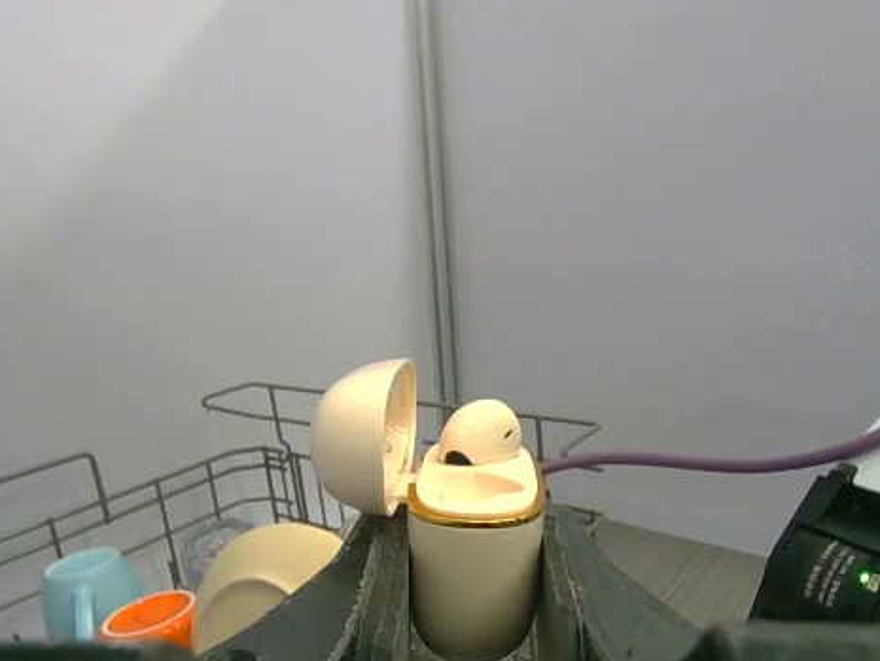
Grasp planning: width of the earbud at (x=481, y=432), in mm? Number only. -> 15
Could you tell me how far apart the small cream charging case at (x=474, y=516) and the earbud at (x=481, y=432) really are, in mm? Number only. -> 22
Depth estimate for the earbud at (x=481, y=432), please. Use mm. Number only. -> 131
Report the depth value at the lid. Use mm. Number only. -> 122
